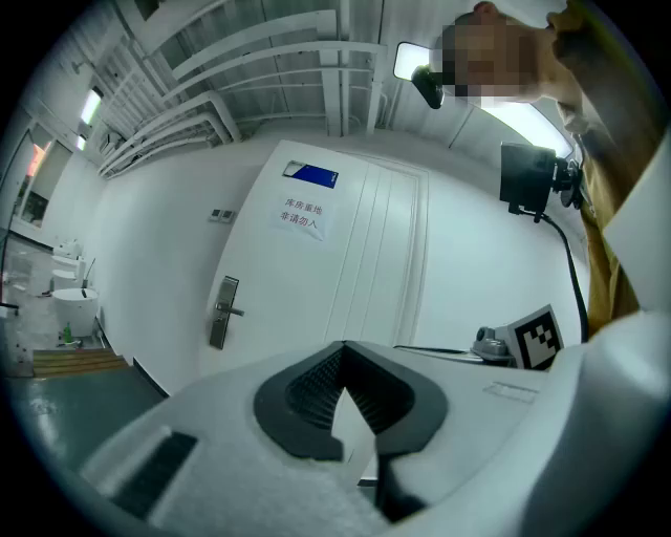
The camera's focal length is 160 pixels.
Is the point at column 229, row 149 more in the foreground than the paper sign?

No.

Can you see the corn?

No.

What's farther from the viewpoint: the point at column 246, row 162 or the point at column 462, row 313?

The point at column 246, row 162.

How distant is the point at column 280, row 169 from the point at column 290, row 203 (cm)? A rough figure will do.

24 centimetres.

